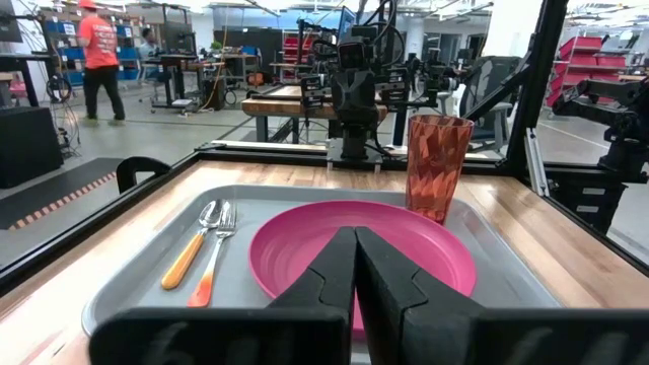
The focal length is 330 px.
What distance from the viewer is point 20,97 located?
3457 millimetres

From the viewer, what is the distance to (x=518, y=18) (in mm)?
4067

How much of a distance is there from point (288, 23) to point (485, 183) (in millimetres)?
5146

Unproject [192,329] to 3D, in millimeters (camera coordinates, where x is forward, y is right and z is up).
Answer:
(35, -14, -15)

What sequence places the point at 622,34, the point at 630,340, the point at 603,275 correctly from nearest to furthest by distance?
the point at 630,340 < the point at 603,275 < the point at 622,34

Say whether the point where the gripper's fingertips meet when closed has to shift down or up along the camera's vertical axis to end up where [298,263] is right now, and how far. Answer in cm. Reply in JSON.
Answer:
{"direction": "down", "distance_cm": 7.5}

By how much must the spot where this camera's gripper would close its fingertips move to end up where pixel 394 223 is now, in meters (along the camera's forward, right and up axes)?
(0.361, 0.088, -0.036)

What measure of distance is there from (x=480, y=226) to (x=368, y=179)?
0.26m

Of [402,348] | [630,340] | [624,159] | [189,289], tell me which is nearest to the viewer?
[630,340]

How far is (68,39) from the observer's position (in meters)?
4.46

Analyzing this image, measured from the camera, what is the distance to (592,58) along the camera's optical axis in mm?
4797

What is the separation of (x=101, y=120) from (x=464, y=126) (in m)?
5.47

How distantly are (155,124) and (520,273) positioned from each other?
5008mm

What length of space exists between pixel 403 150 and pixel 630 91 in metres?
0.47

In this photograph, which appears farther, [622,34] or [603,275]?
[622,34]

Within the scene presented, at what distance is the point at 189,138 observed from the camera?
387.7 cm

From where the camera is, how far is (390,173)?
725 millimetres

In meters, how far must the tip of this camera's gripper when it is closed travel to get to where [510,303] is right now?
0.32

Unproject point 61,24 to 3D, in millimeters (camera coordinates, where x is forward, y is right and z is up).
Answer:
(4366, -3566, 2155)

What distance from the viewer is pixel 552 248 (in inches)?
17.89

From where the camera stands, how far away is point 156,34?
5.07 meters

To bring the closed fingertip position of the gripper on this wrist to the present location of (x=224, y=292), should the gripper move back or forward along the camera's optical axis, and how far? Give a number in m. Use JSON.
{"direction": "forward", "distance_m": 0.242}

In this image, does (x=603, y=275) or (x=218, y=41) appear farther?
(x=218, y=41)

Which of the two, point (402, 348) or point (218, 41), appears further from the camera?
point (218, 41)

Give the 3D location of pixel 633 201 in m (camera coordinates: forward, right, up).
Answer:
(2.650, 2.501, -0.131)

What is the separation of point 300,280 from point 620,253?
55.7 cm

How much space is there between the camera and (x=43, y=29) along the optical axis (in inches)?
135.50
